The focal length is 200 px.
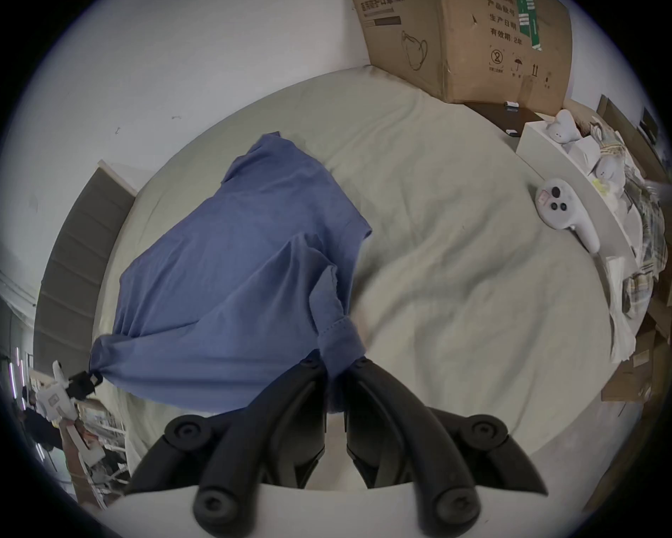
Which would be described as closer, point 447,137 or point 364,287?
point 364,287

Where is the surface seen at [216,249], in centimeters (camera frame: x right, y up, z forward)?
(-18.2, 3.0, 27.1)

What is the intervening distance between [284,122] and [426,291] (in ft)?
1.624

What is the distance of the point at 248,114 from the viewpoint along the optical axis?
0.548 meters

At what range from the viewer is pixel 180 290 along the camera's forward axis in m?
0.265

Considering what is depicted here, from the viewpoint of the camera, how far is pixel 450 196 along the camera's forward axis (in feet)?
0.676

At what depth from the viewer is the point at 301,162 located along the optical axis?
11.52 inches

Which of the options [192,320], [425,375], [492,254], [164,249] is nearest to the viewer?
[425,375]

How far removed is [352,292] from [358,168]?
0.582 feet

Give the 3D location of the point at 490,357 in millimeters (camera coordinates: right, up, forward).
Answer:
(138, -79, 133)

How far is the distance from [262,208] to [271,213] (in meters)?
0.023

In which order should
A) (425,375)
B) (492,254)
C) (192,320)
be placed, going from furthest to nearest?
(192,320), (492,254), (425,375)

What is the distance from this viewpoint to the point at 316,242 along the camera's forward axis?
0.221 metres

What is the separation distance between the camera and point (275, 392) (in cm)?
6.4

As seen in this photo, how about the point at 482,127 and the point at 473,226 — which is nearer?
the point at 473,226

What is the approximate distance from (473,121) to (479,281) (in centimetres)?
33.7

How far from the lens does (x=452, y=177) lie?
217 mm

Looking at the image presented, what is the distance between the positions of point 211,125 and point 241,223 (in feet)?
2.850

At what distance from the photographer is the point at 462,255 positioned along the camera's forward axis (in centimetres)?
17.7

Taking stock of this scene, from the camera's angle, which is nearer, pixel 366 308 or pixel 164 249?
pixel 366 308

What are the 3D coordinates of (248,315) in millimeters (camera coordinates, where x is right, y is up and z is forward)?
(-99, -53, 211)

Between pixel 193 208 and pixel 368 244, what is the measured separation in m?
0.383

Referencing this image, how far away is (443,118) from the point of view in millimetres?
274
